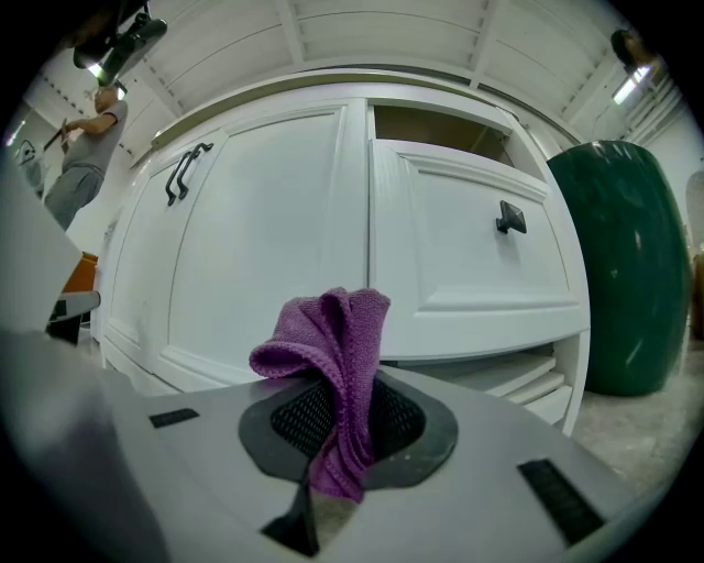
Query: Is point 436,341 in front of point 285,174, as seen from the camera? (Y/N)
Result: Y
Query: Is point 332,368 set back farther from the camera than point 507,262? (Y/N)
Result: N
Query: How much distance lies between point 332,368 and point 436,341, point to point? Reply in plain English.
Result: The 3D distance between point 332,368 and point 436,341 comes to 74 millimeters.
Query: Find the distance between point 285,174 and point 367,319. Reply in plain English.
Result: Going straight from point 285,174 to point 367,319 covers 190 millimeters.
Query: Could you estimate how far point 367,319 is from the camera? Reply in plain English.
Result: Along the camera's viewing axis, point 367,319 is 88 millimeters out.
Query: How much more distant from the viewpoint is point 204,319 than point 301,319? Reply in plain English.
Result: Relative to the camera, point 204,319 is deeper than point 301,319 by 52 millimeters.
